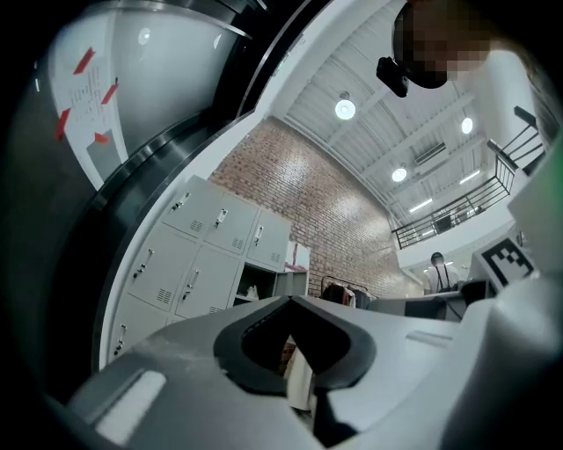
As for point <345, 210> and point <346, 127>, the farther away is point <346, 127>.
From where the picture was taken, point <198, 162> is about 1.0m away.
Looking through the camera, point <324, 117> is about 3.0m away.
